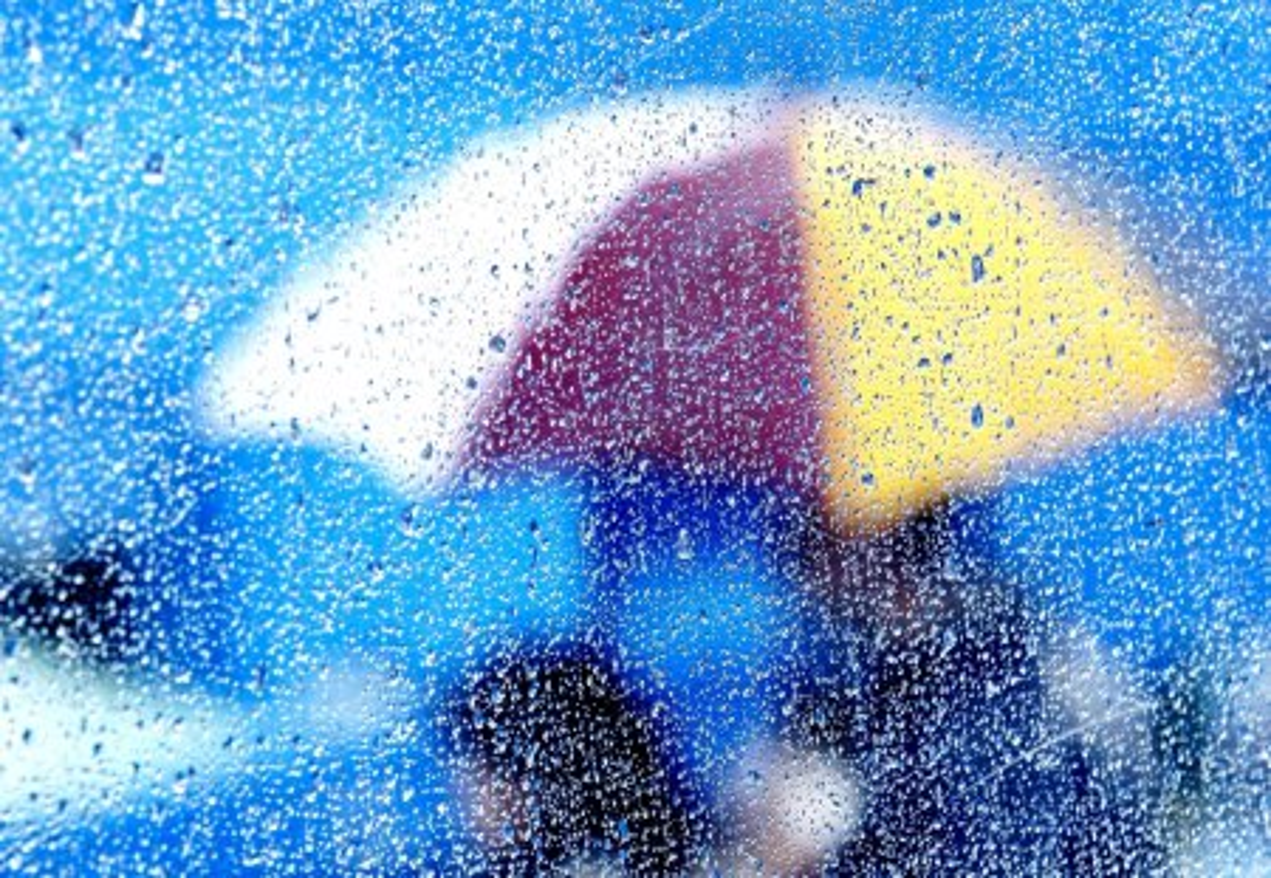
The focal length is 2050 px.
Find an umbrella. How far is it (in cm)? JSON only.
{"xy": [724, 306], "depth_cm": 218.6}
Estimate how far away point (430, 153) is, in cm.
201.5
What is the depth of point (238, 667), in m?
1.903
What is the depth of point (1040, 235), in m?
2.378
